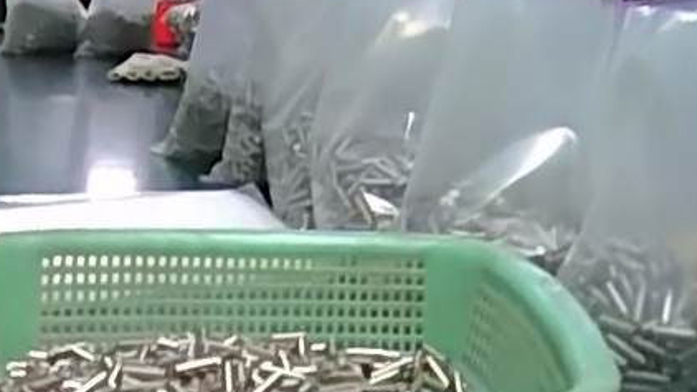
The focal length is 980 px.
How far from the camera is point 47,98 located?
5.909 feet

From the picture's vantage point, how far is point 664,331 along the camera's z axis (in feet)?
1.54

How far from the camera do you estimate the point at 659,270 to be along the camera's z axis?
498 mm

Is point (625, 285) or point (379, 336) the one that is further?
point (379, 336)

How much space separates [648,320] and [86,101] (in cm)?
141.9

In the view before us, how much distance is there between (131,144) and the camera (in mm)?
1754

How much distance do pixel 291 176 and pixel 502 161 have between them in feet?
0.92

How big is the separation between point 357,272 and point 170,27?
47.12 inches

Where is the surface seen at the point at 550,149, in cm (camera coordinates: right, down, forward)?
(12.0, -2.8, 58.4)

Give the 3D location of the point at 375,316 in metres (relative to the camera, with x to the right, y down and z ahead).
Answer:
(0.015, 0.068, 0.552)

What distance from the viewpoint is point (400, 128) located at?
2.420 feet

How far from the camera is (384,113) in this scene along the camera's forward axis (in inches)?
29.19

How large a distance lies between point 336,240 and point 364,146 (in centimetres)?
18.7

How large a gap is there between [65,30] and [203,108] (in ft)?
2.63

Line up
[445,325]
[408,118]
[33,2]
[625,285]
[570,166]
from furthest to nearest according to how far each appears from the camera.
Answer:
[33,2] → [408,118] → [570,166] → [445,325] → [625,285]

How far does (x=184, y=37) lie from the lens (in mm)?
1606

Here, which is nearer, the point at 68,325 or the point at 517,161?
the point at 68,325

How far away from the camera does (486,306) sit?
515 mm

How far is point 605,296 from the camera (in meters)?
0.51

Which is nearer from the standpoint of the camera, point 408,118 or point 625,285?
point 625,285

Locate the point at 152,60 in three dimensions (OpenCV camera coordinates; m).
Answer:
(-0.307, -0.213, 1.531)

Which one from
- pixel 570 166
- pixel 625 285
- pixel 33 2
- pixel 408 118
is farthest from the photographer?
pixel 33 2
